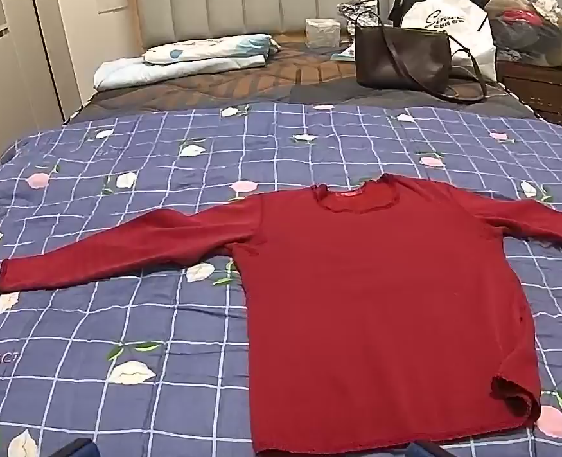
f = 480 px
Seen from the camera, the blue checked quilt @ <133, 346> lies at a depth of 571 mm.
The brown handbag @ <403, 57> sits 1404 mm from the camera.
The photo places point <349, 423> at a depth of 463 mm.
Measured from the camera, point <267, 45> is 1693 mm away.
